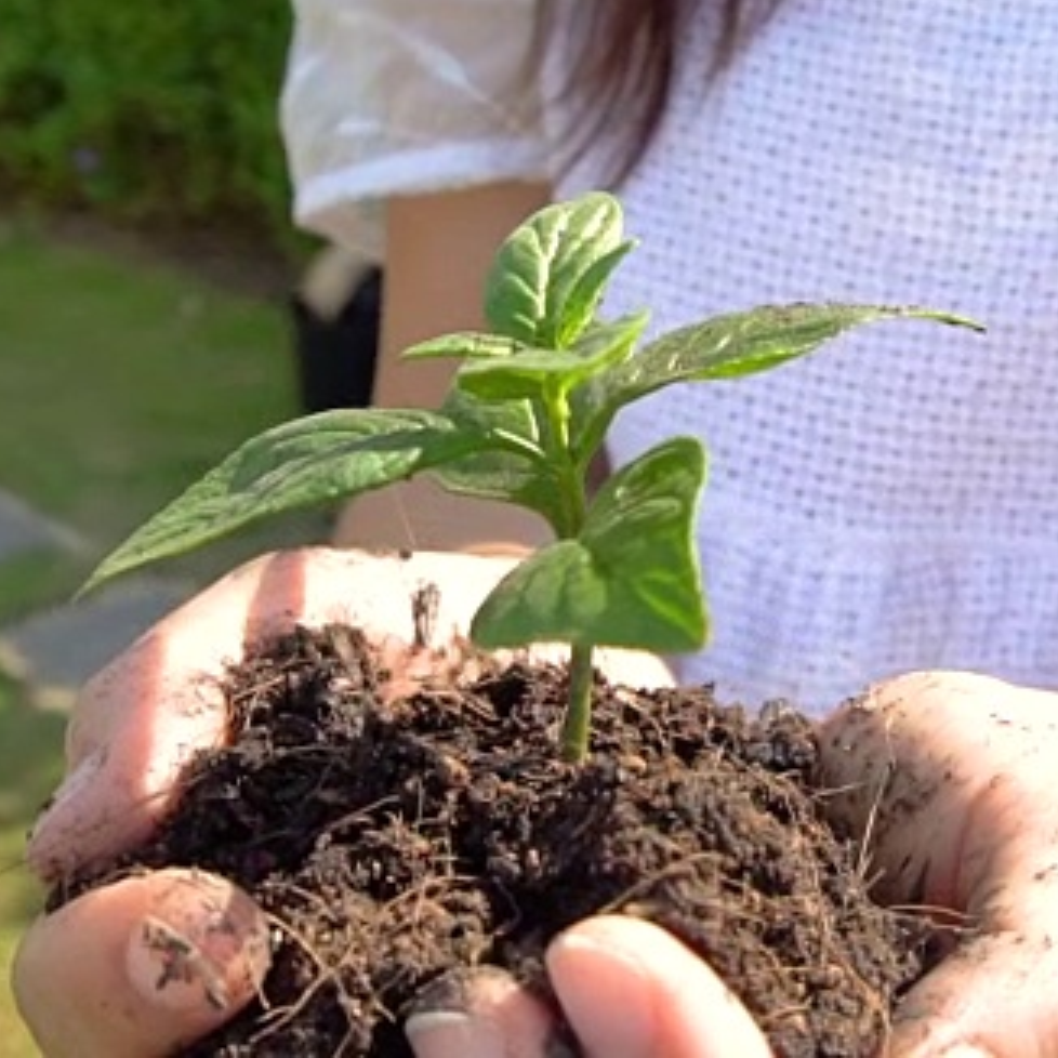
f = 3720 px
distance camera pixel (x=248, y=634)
It's roughly 0.56 meters from the lens.
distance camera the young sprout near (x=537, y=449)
It's roughly 0.51 meters from the lens.
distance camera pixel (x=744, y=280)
It's roughly 0.72 meters from the lens.
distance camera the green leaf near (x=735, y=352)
It's roughly 0.49 meters from the lens.
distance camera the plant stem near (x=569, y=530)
It's roughly 0.51 meters from the lens.
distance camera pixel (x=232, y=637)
It's roughly 0.56 meters from the lens.
